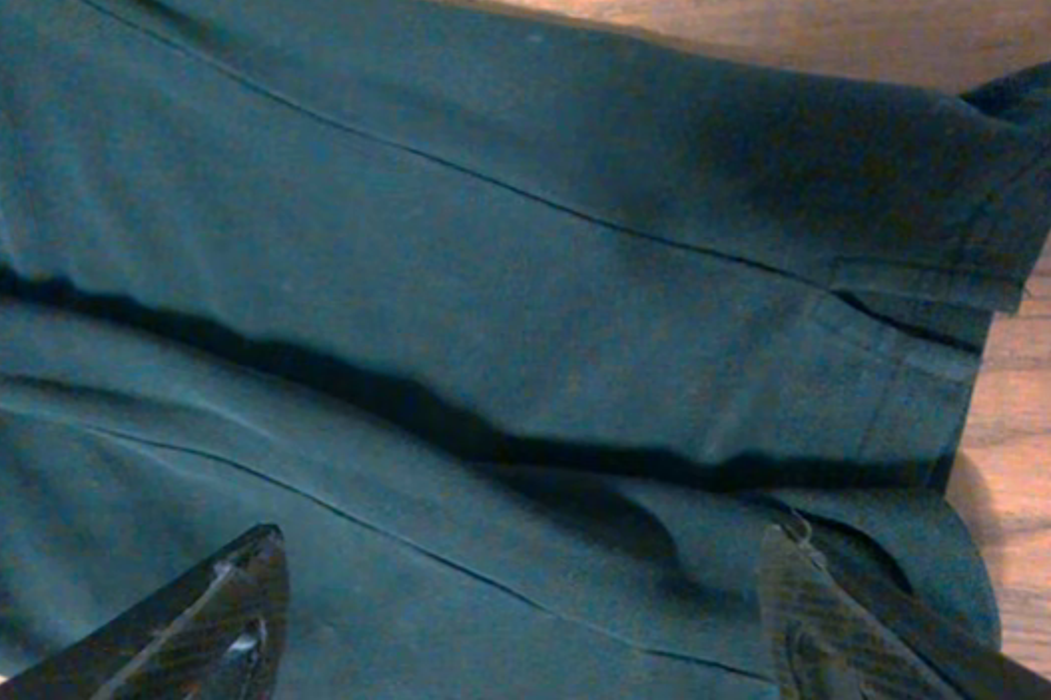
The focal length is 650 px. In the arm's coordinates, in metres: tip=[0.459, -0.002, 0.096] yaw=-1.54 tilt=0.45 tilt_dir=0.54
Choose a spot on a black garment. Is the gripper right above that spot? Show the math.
Black garment: at (441, 284)
Where the gripper would land: (599, 440)
Error right in the image: about -0.051 m
Error up in the image: about 0.048 m
Image right, in the arm's axes = (cos(yaw), sin(yaw)) = (cos(-1.54), sin(-1.54)) = (0.031, -1.000)
Image up, in the arm's axes = (-sin(yaw), cos(yaw)) = (1.000, 0.031)
Move = error right * image right + error up * image up = -0.051 * (0.031, -1.000) + 0.048 * (1.000, 0.031) = (0.046, 0.052) m
New position = tip + move = (0.459, -0.002) + (0.046, 0.052) = (0.505, 0.050) m
Distance to move = sqrt(0.046^2 + 0.052^2) = 0.069 m
Lined up (within 0.02 m)? 0.069 >= 0.02, so no
